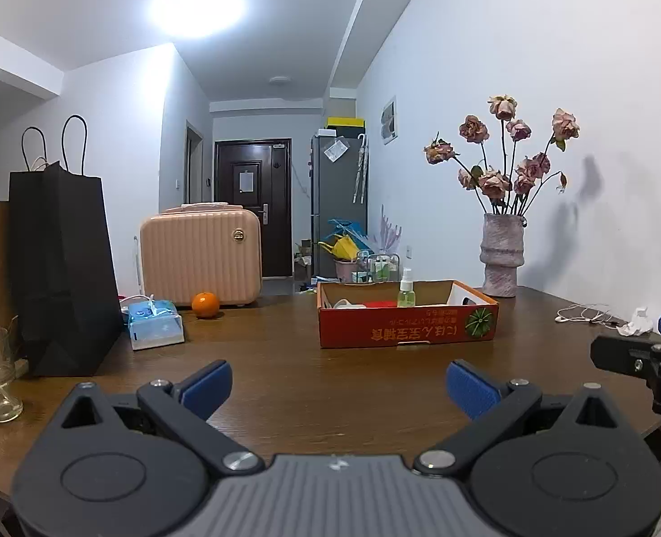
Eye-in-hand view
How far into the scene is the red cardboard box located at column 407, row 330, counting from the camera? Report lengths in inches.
22.2 in
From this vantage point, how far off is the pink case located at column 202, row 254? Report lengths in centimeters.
77.9 cm
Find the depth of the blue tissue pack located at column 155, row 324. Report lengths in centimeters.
54.7 cm
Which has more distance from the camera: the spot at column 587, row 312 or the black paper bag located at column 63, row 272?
the spot at column 587, row 312
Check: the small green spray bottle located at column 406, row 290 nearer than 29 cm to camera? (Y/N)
N
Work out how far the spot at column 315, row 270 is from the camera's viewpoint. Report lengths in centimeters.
365.3 cm
